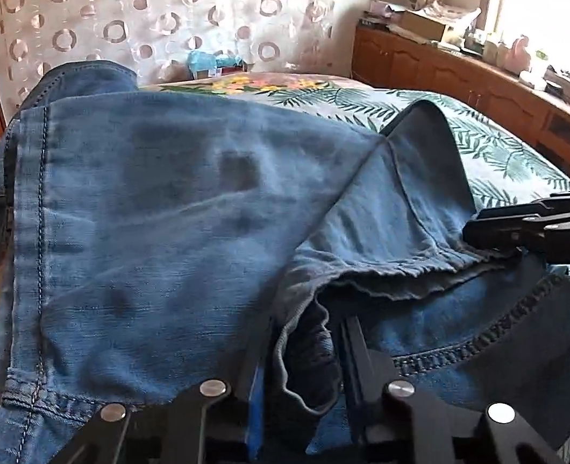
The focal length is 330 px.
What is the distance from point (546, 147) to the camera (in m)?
0.996

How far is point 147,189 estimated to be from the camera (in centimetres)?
16.4

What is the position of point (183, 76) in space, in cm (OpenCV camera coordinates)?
(-61.7, -92.8, 177.7)

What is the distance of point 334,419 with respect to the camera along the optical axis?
0.338 ft

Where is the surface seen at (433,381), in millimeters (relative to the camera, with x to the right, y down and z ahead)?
(60, 61, 117)

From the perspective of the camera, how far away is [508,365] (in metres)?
0.117

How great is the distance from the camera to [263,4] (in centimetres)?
165.2

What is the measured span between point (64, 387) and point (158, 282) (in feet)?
0.203

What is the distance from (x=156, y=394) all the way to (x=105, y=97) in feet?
0.507

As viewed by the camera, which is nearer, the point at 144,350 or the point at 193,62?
the point at 144,350

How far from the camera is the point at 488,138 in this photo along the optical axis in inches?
14.71

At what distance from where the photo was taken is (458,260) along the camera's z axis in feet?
0.512

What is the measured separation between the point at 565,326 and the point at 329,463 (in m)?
0.134

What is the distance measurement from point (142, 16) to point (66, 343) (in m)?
1.968

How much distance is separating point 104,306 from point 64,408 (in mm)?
47

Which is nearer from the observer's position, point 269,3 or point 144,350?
point 144,350

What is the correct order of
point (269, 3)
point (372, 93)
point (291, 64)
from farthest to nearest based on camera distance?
point (291, 64)
point (269, 3)
point (372, 93)

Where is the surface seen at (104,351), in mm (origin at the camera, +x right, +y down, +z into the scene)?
(-71, 45, 109)

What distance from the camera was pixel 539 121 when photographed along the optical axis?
39.18 inches

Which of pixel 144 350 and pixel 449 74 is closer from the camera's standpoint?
pixel 144 350

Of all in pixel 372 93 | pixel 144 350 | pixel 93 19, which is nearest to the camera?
pixel 144 350

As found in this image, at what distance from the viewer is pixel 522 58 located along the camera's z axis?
3.705ft

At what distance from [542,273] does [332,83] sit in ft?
4.487
